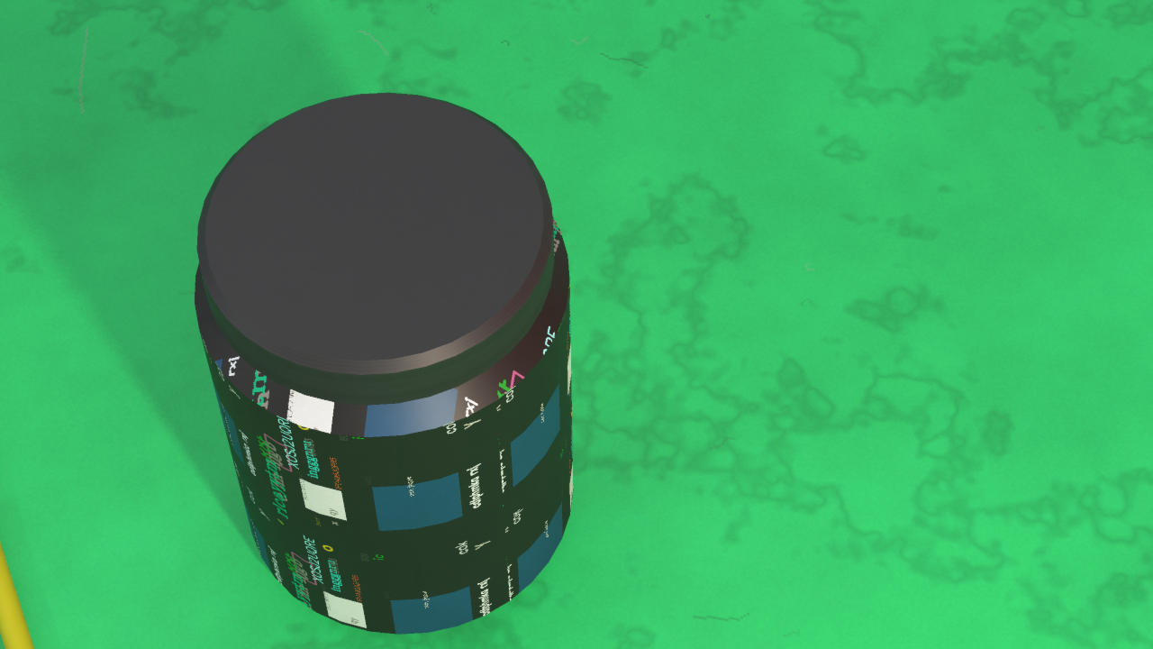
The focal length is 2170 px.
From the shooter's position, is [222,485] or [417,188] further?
[222,485]

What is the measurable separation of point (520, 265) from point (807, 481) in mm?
134

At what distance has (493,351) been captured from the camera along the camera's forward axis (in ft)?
1.449

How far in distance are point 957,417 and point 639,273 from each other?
93 mm

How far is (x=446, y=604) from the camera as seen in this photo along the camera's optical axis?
506 millimetres

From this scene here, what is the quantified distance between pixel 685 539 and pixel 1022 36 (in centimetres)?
19.6

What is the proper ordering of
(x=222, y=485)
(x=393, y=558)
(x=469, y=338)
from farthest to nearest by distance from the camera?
(x=222, y=485) > (x=393, y=558) > (x=469, y=338)

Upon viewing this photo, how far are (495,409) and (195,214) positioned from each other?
0.578ft

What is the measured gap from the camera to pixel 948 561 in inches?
20.96

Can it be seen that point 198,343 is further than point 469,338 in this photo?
Yes

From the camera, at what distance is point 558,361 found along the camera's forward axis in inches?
18.40

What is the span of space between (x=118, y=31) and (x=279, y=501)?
21.0 centimetres

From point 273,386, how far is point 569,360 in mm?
73

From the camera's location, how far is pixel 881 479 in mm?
546

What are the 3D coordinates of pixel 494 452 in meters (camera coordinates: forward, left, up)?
(0.464, 0.017, -0.027)

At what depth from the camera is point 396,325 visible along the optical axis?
17.14 inches

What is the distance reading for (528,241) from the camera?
1.468 feet

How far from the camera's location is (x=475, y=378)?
1.465 feet

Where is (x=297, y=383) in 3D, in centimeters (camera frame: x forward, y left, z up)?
(43.9, 5.6, -1.2)

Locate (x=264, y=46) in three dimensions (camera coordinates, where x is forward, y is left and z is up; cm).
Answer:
(63.2, 9.1, 8.1)

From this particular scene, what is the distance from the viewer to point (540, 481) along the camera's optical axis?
492 mm

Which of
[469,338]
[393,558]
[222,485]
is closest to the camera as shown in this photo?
[469,338]
